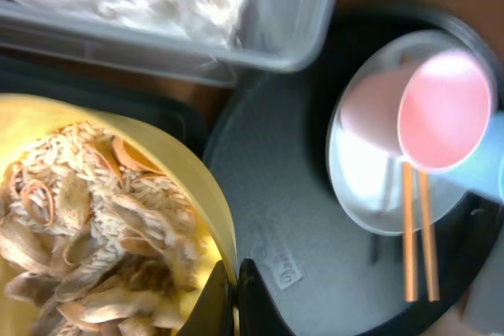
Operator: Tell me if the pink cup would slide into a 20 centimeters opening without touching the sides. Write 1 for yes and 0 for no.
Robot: 1
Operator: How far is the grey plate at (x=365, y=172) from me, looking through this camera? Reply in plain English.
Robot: I'd say 29.6 centimeters.
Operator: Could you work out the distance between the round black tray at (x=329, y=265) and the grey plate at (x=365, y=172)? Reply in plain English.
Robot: ~10.3 centimeters
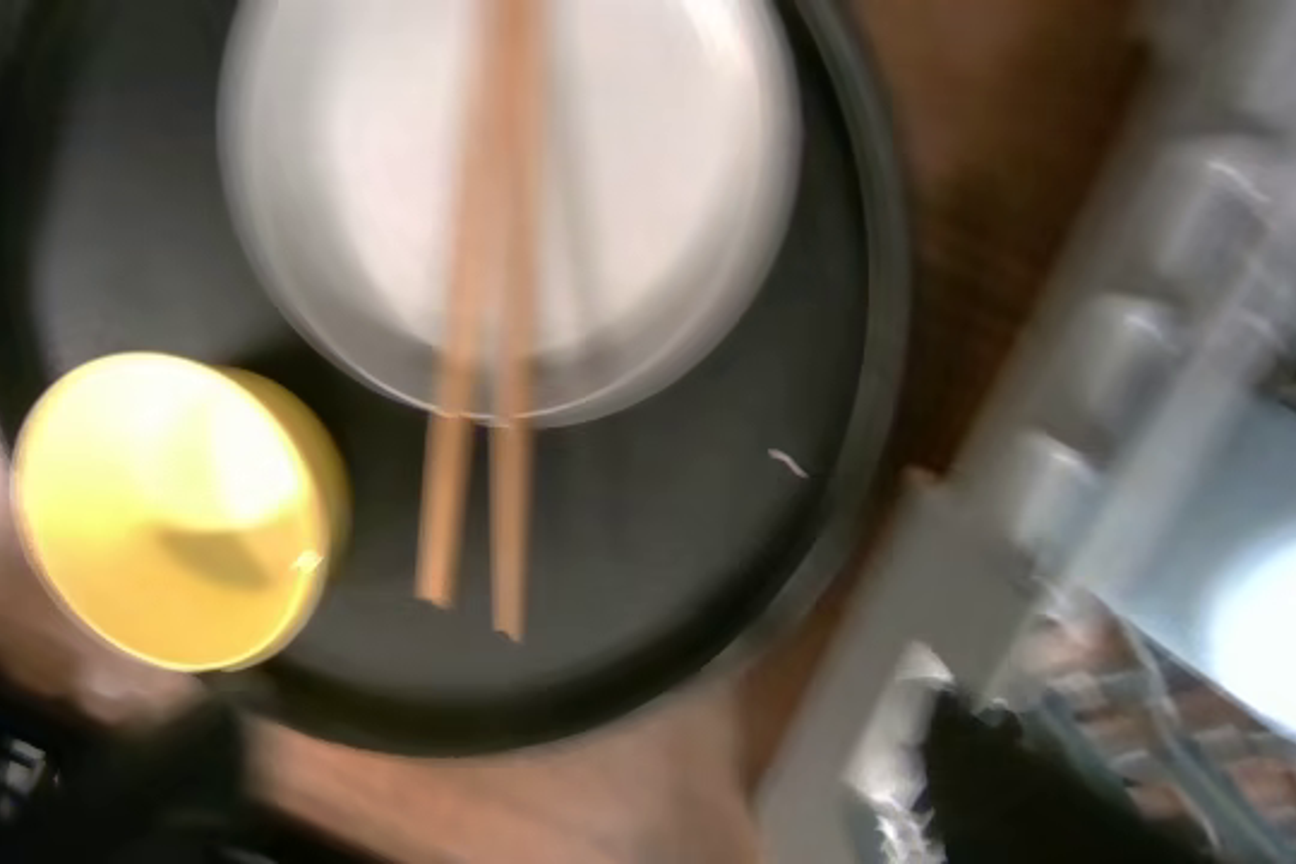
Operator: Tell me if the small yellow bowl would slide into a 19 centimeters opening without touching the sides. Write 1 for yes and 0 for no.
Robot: 1
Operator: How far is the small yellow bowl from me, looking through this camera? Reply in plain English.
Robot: I'd say 33.2 centimeters.
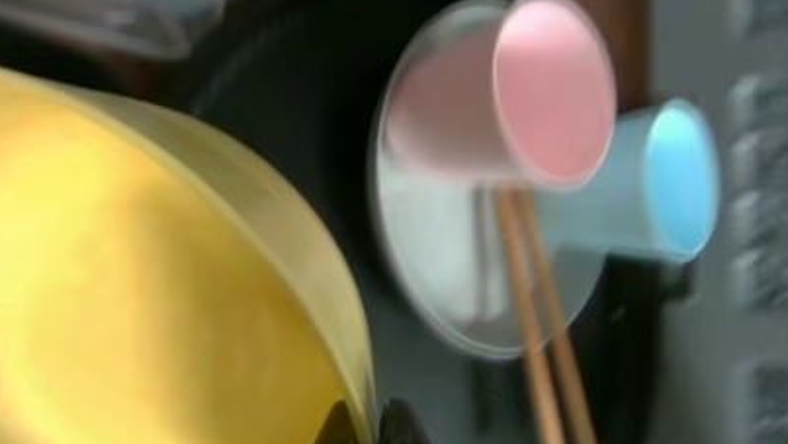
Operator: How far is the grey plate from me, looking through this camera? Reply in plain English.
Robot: I'd say 32.9 centimeters.
